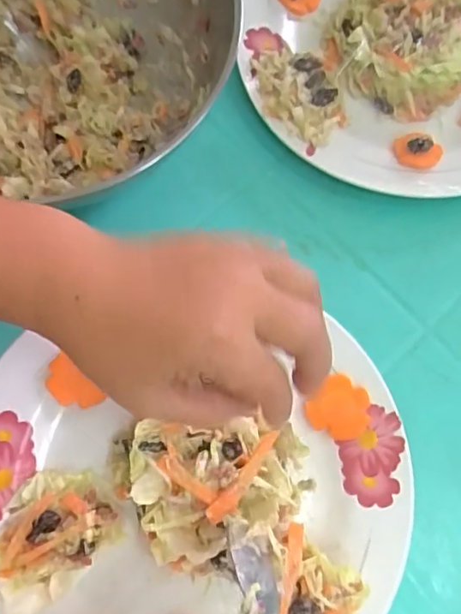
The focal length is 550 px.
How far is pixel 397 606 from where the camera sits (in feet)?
1.035

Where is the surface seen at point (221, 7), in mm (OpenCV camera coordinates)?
(-5, -190, 358)

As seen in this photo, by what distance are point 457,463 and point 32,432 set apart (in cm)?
26.1

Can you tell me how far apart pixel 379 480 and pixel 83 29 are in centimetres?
35.4

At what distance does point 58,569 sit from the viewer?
0.939ft

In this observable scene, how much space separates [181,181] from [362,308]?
0.151 m

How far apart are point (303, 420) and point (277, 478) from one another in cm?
5.1

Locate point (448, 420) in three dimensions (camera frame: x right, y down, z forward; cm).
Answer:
(14.1, 7.4, 34.9)

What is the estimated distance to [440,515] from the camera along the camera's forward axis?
33.0 cm

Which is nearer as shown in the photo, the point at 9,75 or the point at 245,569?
the point at 245,569

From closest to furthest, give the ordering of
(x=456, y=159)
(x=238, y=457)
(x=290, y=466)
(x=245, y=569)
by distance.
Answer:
(x=245, y=569)
(x=238, y=457)
(x=290, y=466)
(x=456, y=159)

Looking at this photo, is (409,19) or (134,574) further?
(409,19)

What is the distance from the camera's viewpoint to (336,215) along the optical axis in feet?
1.265

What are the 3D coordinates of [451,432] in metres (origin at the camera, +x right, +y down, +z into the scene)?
(0.142, 0.081, 0.346)

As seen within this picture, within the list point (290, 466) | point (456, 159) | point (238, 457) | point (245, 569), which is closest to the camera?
point (245, 569)

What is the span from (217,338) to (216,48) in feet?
0.788

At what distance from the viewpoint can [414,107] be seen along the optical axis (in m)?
0.398

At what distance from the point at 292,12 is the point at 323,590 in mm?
390

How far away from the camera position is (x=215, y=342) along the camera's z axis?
20.6cm

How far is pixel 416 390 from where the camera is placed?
0.357 m

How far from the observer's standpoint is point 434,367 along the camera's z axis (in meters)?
0.361

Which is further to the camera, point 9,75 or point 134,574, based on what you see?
point 9,75

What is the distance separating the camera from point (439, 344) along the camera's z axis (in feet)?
1.200
